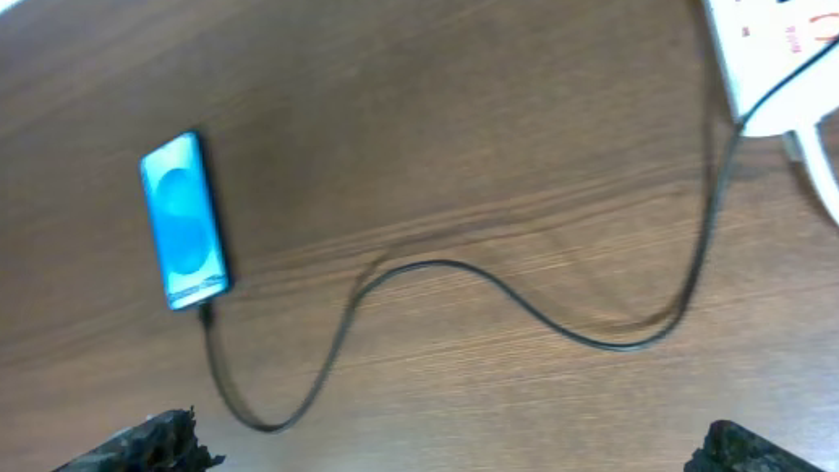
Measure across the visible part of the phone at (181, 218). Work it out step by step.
Real span ≈ 15.6 cm
Endpoints: (166, 145), (200, 302)
Span in pixels = √((200 - 166)² + (302 - 145)²) = 161 px
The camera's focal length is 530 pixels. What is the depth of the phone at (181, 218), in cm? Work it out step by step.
Distance from the camera = focal length × real span / span in pixels = 530 × 15.6 / 161 = 51.4 cm
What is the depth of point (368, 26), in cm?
44.0
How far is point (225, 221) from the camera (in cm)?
48.2
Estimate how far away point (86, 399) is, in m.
0.53
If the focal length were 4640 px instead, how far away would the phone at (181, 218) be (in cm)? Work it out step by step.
Distance from the camera = focal length × real span / span in pixels = 4640 × 15.6 / 161 = 449.6 cm
